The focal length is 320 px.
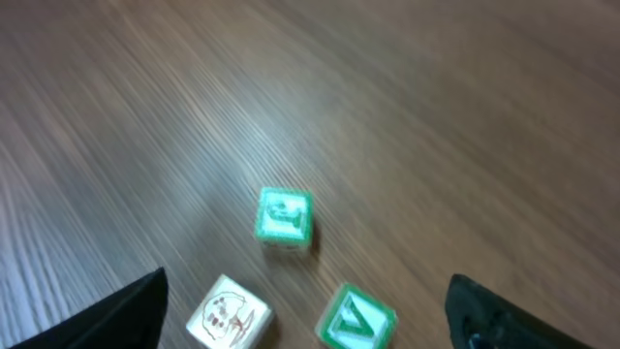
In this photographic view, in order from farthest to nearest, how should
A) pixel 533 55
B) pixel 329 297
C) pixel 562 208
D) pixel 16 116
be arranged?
pixel 533 55, pixel 16 116, pixel 562 208, pixel 329 297

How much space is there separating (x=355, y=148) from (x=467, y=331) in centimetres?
15.5

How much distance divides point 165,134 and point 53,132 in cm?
8.2

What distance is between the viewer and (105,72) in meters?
0.251

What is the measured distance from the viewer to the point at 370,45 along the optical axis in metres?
0.269

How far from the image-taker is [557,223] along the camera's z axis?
0.674ft

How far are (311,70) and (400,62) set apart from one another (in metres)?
0.075

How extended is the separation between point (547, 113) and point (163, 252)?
0.972 feet

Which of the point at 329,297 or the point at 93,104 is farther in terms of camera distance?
the point at 93,104

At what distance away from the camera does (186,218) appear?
0.202 meters

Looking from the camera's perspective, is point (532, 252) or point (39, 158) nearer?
point (532, 252)

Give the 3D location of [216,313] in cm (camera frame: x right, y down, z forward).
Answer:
(-4.4, 6.8, 15.1)

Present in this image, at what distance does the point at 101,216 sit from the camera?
7.92 inches

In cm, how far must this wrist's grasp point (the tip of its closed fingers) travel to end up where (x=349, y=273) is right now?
10.1

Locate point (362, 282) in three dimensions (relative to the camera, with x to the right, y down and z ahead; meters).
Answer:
(0.033, 0.065, 0.187)

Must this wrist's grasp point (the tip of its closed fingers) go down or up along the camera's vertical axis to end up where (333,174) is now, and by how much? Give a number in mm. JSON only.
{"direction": "up", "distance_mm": 34}

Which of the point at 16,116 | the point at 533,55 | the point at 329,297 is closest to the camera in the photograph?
the point at 329,297

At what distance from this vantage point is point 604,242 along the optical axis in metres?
0.200

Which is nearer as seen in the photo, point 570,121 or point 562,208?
point 562,208

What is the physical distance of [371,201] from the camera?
0.209 metres

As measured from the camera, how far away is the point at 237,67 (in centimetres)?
25.6

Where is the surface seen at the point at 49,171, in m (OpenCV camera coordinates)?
(-0.177, -0.002, 0.214)

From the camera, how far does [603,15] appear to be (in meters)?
0.289

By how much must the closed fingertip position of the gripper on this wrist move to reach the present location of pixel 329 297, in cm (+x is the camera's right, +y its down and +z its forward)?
(1.4, 3.7, 8.9)

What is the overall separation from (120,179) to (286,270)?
0.129 m

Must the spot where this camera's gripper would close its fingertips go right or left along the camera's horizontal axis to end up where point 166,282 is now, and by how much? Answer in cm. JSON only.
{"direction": "left", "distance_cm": 4.2}

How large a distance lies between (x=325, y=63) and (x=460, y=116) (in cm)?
11.4
